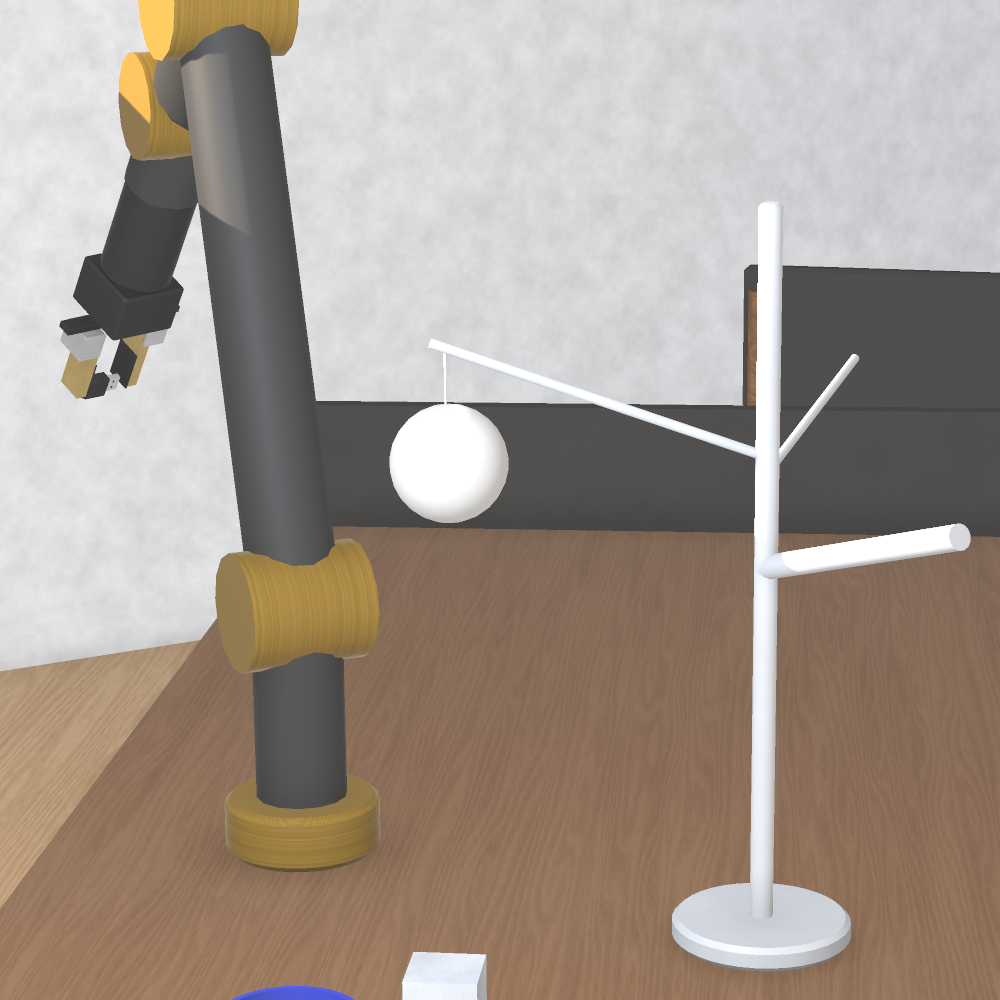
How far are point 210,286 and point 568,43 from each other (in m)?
3.296

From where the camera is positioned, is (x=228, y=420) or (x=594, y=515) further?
(x=594, y=515)

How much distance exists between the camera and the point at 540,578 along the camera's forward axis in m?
2.272

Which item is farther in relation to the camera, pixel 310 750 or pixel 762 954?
pixel 310 750

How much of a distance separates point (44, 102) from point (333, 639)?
115.98 inches

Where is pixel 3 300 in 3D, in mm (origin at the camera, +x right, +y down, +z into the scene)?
(-829, -333, 4411)

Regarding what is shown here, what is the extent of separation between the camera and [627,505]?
2424 millimetres

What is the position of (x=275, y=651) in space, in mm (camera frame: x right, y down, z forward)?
(-135, 91, 1588)

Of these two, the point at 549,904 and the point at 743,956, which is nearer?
the point at 743,956

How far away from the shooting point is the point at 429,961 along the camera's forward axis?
1.388 metres

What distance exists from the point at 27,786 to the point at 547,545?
180.4cm

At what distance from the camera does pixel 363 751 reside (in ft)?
6.021

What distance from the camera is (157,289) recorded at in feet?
6.236

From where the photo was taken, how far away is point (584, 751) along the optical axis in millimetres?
1830

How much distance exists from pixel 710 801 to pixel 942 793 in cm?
15.4

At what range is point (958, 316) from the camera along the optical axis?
324.1 cm

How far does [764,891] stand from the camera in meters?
1.499
